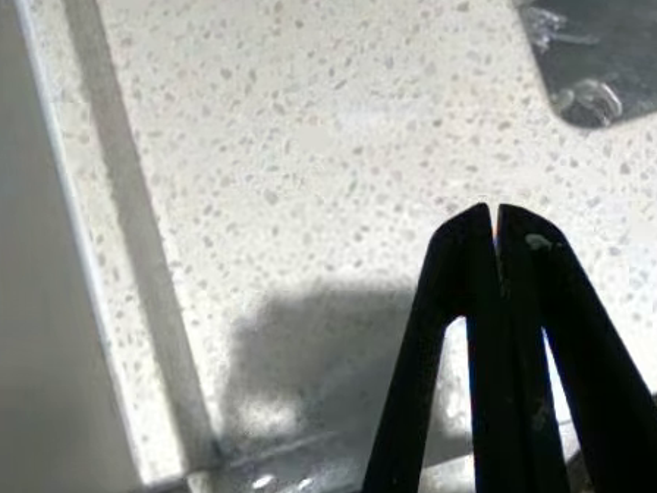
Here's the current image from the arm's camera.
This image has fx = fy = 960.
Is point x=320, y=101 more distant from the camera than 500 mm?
No.
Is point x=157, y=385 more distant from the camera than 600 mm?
No.
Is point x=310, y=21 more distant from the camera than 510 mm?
No.
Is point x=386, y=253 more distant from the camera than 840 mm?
No.
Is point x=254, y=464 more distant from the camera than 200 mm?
Yes.
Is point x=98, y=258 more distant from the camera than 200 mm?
Yes.
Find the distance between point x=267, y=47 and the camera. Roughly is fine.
373 mm.
